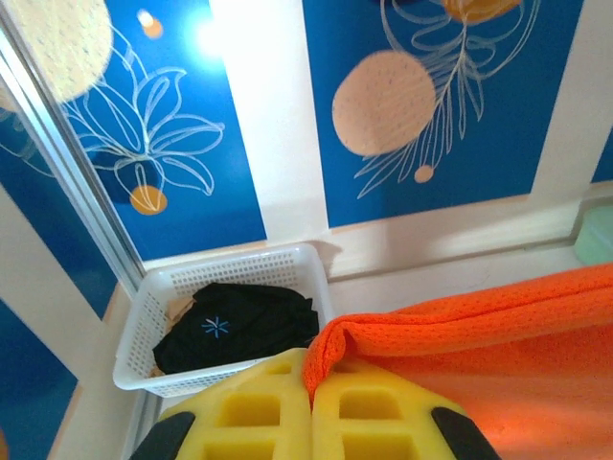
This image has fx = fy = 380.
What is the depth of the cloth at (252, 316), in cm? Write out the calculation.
Physical size ≈ 26.3 cm
Endpoints: (168, 332), (310, 306)
Apparent size = √((310 - 168)² + (332 - 306)²) = 144 px
Depth = focal length × physical size / apparent size = 380 × 26.3 / 144 = 69.4 cm
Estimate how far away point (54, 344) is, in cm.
50.3
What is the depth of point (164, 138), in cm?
59.8
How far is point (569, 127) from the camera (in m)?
0.675
